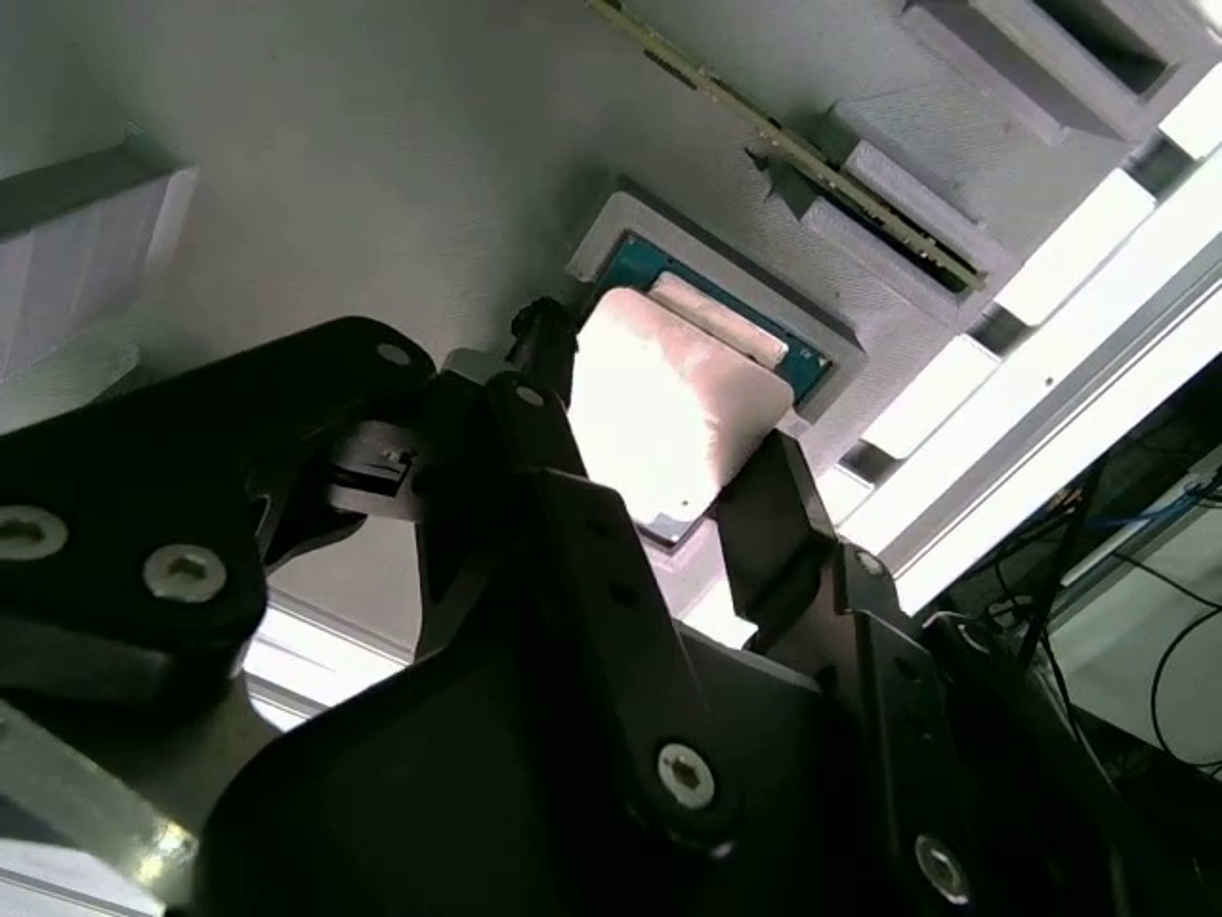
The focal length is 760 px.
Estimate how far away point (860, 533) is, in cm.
18.9
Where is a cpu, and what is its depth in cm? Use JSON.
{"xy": [669, 413], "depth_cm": 14.7}
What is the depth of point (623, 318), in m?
0.138
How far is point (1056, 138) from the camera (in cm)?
13.2
